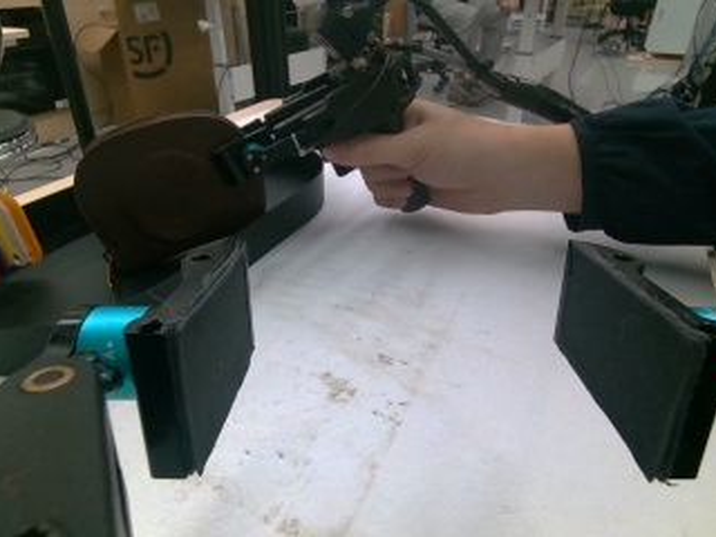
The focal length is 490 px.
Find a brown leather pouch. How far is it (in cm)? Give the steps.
Position in the image: (159, 202)
Edge pixels: (141, 118), (192, 245)
Span in pixels = √((192 − 141)² + (245 − 118)²) = 137 px
Physical span ≈ 8.1 cm
Distance from the camera = focal length × physical span / span in pixels = 490 × 8.1 / 137 = 29.0 cm
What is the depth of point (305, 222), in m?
0.375
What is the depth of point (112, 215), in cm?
28.3
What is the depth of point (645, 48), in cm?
402.5
